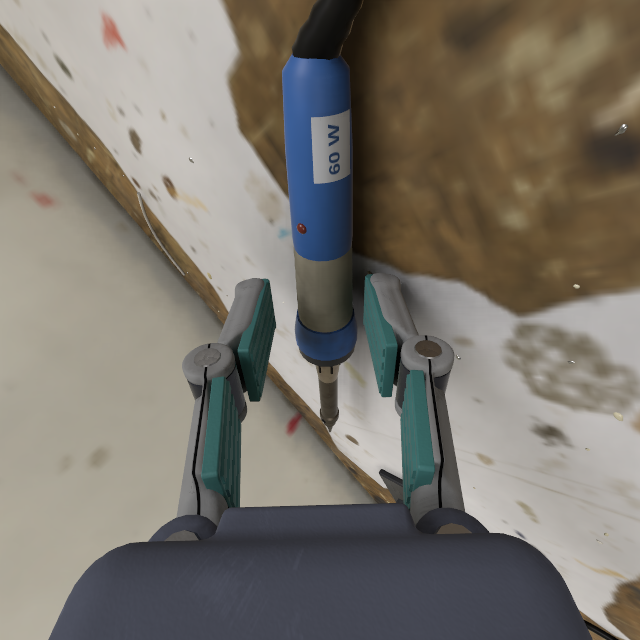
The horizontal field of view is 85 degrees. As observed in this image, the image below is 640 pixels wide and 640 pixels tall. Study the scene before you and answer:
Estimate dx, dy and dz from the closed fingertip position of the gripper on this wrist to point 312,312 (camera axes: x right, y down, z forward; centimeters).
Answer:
(-0.3, -0.4, 1.2)

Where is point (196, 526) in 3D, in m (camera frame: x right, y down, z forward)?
(-0.023, 0.038, 0.065)

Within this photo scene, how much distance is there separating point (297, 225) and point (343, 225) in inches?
0.62

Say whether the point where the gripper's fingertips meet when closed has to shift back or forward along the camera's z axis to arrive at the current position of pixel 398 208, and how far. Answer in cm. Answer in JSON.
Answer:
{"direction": "back", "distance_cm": 1.8}

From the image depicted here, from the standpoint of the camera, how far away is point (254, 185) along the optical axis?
15.7 centimetres

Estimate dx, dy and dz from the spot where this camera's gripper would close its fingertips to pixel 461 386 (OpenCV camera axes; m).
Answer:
(0.067, 0.031, 0.028)

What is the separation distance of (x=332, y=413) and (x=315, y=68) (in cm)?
18.9

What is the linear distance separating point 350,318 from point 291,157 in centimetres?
7.6

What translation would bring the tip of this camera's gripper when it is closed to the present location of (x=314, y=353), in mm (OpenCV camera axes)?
(-2, 15, 28)

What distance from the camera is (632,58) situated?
0.064 meters

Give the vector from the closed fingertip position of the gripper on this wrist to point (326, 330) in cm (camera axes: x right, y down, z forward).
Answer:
(0.3, 0.4, 1.9)

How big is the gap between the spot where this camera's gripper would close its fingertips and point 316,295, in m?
0.011

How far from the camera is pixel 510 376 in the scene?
0.140 meters

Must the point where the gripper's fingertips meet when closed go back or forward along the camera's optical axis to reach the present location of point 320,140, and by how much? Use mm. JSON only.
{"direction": "back", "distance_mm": 39}

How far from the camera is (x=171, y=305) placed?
0.297 meters

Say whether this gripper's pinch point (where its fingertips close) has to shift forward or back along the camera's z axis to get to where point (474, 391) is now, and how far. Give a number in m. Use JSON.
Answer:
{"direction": "forward", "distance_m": 0.024}

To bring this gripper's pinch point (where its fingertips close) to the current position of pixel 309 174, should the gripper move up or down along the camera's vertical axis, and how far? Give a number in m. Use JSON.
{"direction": "up", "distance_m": 0.044}

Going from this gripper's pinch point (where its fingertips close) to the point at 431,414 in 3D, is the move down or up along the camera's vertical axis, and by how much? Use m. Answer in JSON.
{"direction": "down", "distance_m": 0.022}

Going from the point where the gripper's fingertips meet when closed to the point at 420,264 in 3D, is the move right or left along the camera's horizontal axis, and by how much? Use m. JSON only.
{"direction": "right", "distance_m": 0.037}

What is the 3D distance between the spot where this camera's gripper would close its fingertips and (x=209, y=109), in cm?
9.6
